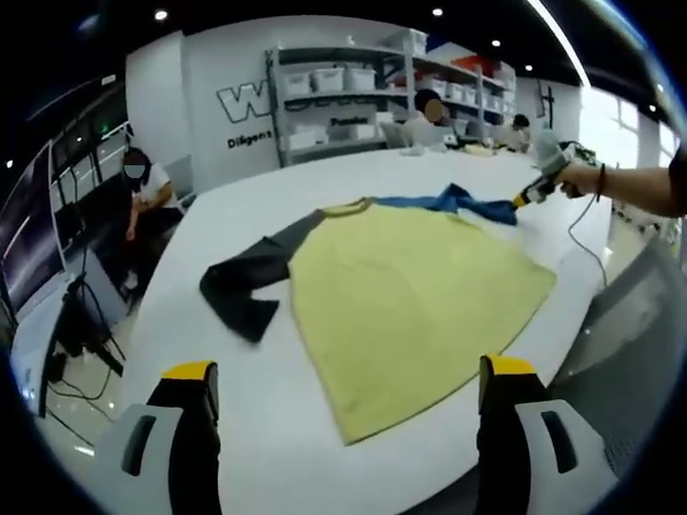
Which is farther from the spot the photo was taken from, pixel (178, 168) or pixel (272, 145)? pixel (272, 145)
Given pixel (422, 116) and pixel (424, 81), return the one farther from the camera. pixel (424, 81)
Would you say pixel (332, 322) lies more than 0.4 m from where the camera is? nope
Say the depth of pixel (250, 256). 0.36 m
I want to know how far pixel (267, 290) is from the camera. 0.31 m
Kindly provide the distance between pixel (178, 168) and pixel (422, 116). 2.11 m
